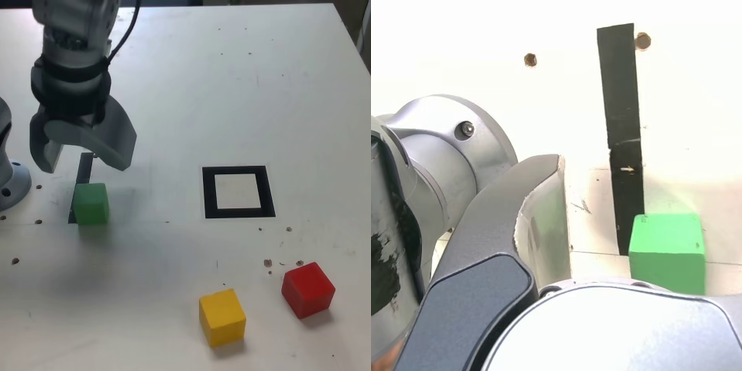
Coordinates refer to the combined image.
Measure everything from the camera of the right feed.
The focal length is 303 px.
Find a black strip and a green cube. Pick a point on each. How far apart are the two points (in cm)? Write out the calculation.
Black strip: pixel (618, 93), depth: about 17.0 cm
Green cube: pixel (667, 254), depth: about 16.1 cm
Gap in the image plane: about 9.2 cm
Depth gap = 17.0 - 16.1 = 0.9 cm
Total distance = sqrt(gap in the image plane^2 + depth gap^2) = sqrt(9.2^2 + 0.9^2) = 9.2 cm
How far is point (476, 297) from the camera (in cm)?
6.4
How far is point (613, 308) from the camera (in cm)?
5.7
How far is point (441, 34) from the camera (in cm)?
18.5
